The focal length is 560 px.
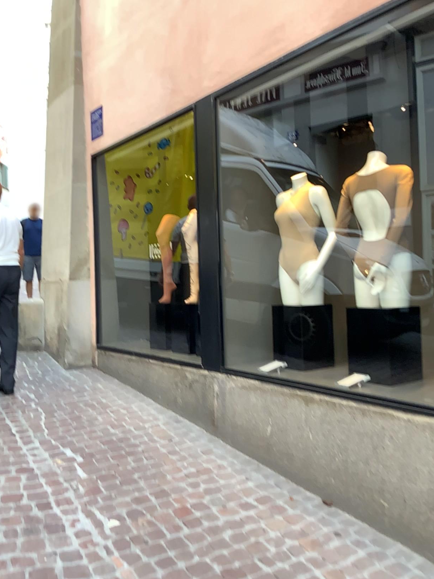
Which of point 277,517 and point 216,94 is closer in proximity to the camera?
point 277,517

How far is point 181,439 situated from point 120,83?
2.97 metres

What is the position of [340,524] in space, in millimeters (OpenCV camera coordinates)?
(583, 1108, 2712)

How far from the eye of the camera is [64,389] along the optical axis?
14.9ft

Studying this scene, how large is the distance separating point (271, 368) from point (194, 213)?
1.11 metres

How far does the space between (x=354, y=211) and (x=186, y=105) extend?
1.51 m

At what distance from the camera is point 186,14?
3852 mm

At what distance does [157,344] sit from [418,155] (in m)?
2.30

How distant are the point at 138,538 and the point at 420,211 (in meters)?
2.33

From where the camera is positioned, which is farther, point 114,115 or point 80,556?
point 114,115

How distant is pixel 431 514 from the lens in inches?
95.8

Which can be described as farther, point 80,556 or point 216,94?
point 216,94

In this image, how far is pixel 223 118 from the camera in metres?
3.73

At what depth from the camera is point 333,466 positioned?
289 centimetres

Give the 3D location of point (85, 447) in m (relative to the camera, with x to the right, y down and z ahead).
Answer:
(-0.80, 0.96, 3.45)

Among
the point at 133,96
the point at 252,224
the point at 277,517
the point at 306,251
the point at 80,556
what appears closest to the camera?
the point at 80,556

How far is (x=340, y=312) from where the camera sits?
12.9 ft

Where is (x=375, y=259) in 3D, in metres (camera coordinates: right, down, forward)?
(0.83, -0.16, 2.98)

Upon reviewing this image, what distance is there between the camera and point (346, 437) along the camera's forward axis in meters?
2.81

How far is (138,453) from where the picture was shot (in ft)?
11.2

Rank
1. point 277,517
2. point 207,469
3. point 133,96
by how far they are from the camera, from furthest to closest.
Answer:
point 133,96 > point 207,469 > point 277,517

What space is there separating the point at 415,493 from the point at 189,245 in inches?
77.7

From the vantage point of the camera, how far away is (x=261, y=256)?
3874 millimetres
